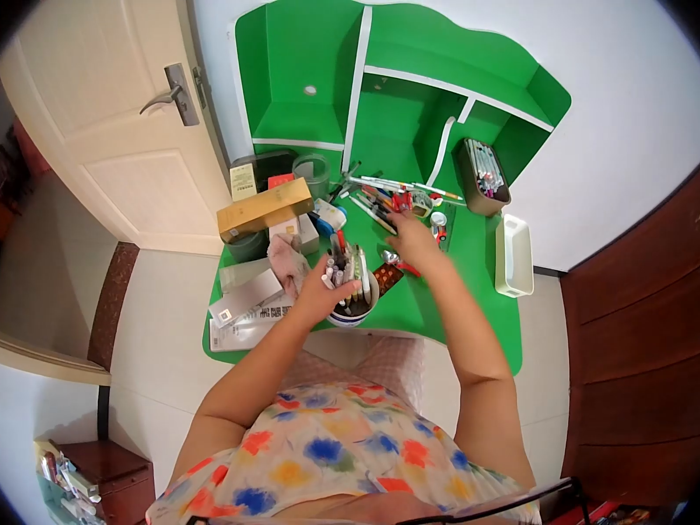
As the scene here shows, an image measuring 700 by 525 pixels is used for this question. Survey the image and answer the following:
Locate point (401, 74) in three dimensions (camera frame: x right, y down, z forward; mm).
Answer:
(94, -342, 394)

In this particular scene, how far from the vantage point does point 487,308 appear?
0.54 metres

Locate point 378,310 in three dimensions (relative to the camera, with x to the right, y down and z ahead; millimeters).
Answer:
(58, 99, 542)

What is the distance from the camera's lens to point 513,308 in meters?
0.55

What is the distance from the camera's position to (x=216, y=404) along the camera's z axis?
1.121 feet

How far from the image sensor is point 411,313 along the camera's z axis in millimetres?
533

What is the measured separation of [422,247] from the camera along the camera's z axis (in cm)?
42.0

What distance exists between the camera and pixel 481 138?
694 millimetres

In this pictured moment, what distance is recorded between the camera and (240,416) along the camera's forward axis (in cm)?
33.7

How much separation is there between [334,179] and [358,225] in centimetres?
15.3

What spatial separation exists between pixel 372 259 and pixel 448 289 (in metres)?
0.23

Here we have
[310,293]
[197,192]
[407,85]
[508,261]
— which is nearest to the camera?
[310,293]

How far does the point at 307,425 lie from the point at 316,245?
345 mm

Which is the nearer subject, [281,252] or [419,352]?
[281,252]

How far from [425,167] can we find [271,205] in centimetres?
44.2

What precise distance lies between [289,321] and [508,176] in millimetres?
660

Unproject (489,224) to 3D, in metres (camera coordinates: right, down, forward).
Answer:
(0.377, -0.106, 0.655)

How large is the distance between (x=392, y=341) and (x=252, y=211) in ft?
1.61

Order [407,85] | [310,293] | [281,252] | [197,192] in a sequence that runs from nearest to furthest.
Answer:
[310,293] < [281,252] < [407,85] < [197,192]

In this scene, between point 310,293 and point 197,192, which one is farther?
point 197,192

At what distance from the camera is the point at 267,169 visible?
0.88m

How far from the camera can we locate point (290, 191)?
449 millimetres
